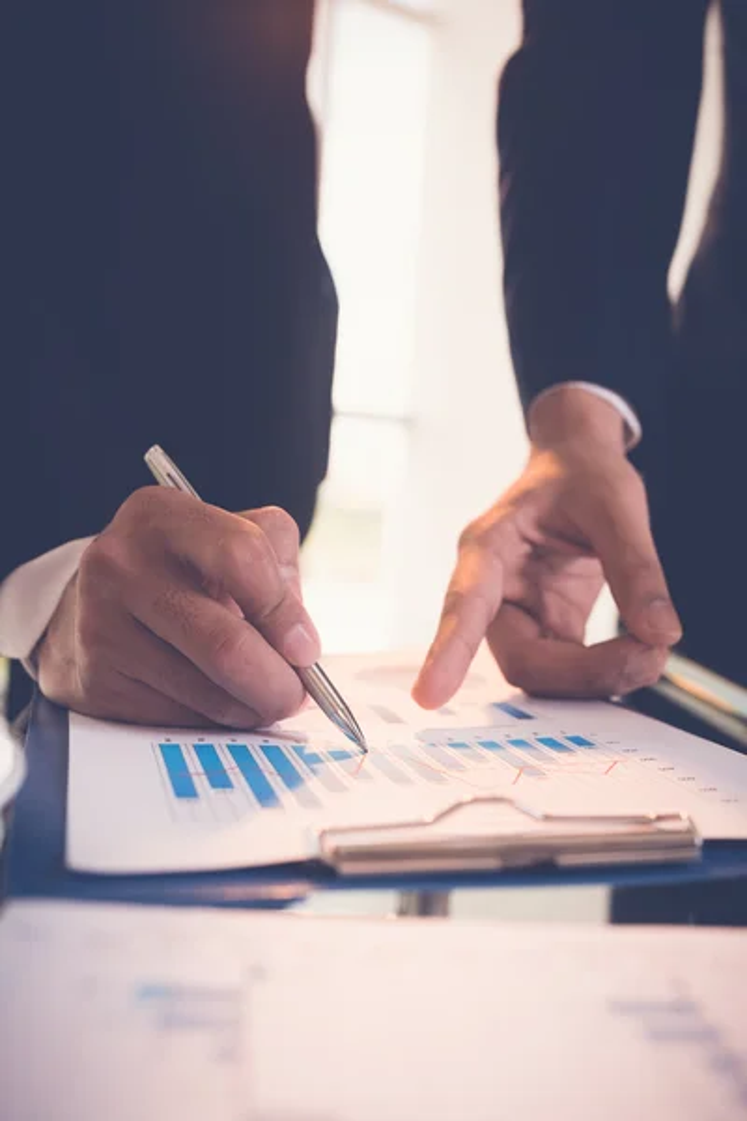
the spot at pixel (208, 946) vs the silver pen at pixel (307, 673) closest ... the spot at pixel (208, 946)
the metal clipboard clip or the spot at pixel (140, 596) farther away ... the spot at pixel (140, 596)
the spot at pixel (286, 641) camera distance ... 0.415 m
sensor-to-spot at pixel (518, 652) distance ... 0.532 m
